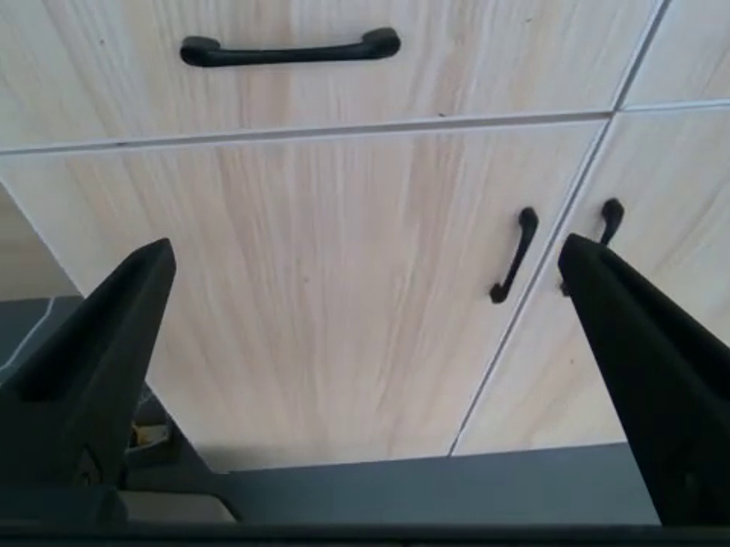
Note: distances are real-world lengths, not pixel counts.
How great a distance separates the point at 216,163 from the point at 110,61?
10.4cm

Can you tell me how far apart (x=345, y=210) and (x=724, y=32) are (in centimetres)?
28.3

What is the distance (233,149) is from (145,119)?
0.066 m

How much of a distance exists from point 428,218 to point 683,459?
362mm

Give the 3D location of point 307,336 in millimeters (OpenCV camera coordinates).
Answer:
(-66, 72, 572)

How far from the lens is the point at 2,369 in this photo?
106.6cm

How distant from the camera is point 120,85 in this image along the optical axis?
12.54 inches

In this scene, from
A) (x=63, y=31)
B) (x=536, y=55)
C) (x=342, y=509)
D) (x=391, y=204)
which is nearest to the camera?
(x=63, y=31)

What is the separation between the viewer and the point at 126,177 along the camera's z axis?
0.384 metres

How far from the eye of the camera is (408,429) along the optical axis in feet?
2.716

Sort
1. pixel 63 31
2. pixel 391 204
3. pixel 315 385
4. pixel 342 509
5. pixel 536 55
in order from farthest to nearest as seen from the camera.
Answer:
pixel 342 509
pixel 315 385
pixel 391 204
pixel 536 55
pixel 63 31

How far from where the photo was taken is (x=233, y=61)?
0.307 meters

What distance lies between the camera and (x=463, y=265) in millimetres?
493

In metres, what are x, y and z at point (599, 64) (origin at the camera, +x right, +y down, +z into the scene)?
(0.160, -0.143, 0.347)

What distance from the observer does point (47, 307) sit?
1.139m

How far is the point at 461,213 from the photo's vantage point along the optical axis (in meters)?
0.437

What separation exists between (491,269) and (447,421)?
0.399 meters

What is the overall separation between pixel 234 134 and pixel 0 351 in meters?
1.062

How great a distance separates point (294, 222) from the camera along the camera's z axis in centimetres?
43.2

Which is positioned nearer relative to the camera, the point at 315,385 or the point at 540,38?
the point at 540,38

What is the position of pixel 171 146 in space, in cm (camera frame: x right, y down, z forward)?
(-14.7, -9.7, 36.7)

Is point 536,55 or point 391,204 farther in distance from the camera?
point 391,204

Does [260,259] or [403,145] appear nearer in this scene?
[403,145]
